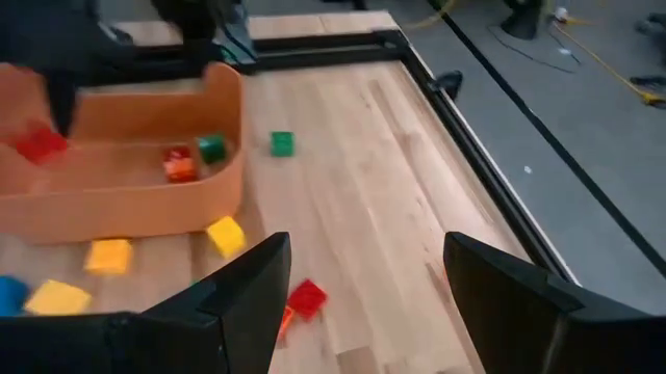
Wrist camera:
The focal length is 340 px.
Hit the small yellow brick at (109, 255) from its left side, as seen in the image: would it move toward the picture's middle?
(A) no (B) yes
B

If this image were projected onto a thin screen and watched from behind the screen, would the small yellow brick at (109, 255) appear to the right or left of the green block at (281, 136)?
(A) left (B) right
B

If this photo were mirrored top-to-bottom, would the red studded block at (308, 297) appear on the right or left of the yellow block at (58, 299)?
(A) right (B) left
A

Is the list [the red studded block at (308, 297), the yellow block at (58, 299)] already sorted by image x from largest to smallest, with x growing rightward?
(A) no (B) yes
B

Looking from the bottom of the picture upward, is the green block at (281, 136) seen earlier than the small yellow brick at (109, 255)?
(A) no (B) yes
A

